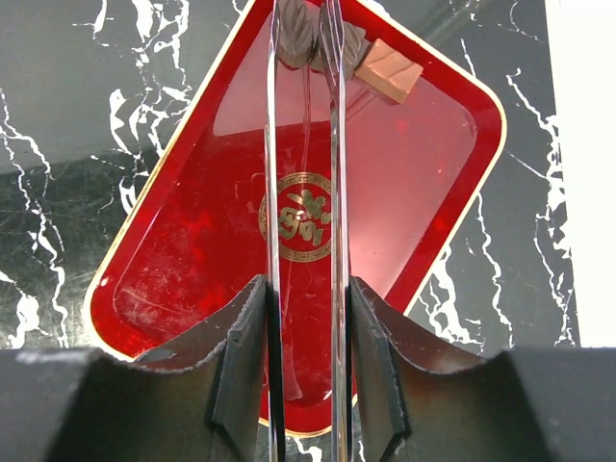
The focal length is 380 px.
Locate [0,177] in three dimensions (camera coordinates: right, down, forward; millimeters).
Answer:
(-174, -32, 208)

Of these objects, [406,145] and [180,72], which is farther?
[406,145]

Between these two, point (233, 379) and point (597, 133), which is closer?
point (233, 379)

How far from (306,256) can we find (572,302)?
0.20 metres

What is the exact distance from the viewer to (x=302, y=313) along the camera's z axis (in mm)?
239

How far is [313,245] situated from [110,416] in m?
0.20

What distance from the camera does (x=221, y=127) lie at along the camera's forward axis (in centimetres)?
22.0

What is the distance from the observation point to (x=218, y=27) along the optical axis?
0.21 m

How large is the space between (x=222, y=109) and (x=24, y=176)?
118 millimetres

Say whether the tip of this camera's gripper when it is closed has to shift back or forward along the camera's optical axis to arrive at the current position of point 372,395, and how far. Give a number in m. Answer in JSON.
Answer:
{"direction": "back", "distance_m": 0.060}

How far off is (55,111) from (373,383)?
8.85 inches

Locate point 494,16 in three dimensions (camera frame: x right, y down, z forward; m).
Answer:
(0.116, -0.139, 0.238)

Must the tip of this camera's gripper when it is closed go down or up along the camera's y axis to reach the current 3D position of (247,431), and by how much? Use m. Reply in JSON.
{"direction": "down", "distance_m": 0.032}

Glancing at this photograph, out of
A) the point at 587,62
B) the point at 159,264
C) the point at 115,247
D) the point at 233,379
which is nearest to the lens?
the point at 233,379

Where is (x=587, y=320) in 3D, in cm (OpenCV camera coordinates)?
(20.1, 6.3, 27.2)

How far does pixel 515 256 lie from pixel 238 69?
21.8 centimetres

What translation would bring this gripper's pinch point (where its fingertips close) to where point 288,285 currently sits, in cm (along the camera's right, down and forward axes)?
(-1.3, 1.2, 8.6)

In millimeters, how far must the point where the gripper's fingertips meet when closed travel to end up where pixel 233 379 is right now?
70

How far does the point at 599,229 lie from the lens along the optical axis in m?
0.27

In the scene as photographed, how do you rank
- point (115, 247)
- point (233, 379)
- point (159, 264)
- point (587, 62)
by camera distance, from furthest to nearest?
1. point (587, 62)
2. point (159, 264)
3. point (115, 247)
4. point (233, 379)

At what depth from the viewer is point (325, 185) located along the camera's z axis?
231mm

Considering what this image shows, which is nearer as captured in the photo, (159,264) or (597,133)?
(159,264)

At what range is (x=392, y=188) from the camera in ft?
0.78

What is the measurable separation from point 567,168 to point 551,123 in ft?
0.11

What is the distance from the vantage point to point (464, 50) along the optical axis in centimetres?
23.7

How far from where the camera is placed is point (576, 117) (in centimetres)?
25.3

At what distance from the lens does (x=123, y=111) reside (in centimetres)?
21.3
